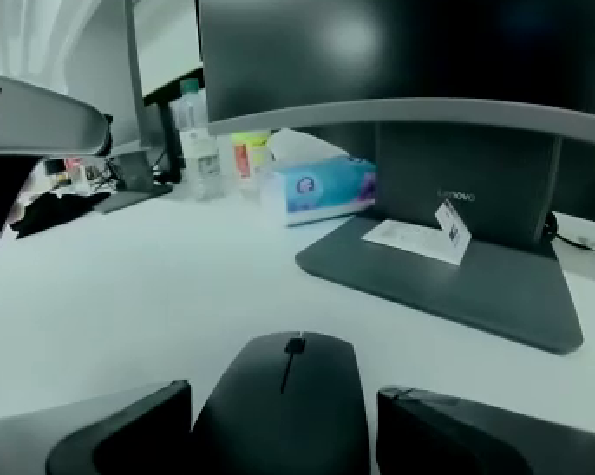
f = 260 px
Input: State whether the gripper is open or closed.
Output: The gripper is open, with its two fingers apart.
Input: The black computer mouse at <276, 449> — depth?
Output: 7.3 cm from the camera.
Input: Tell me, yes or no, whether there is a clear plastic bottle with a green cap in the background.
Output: Yes, a clear bottle with a green cap stands toward the back left.
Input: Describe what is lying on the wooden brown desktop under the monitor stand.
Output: The desktop is white rather than wooden brown, and the dark monitor stand rests directly on it.
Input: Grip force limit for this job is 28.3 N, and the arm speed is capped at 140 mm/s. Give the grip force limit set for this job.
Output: 28.3 N
